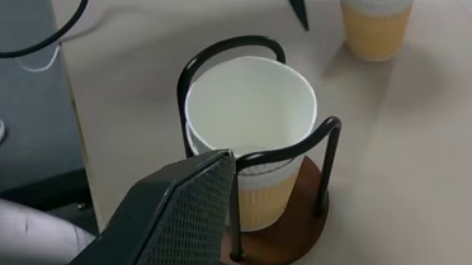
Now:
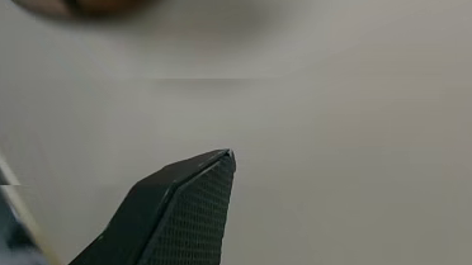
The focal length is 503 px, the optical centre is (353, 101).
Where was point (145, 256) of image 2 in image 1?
on the gripper
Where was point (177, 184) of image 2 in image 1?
on the gripper
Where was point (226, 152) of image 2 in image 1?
on the gripper
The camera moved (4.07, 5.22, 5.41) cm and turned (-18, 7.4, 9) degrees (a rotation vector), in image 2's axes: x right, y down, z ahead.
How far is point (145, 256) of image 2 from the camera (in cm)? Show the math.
Match in image 1: it moves with the camera, so can't triangulate
Depth by eye ≈ 6.4 cm
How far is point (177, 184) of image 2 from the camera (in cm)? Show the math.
Match in image 1: it moves with the camera, so can't triangulate
Depth by eye ≈ 7.8 cm
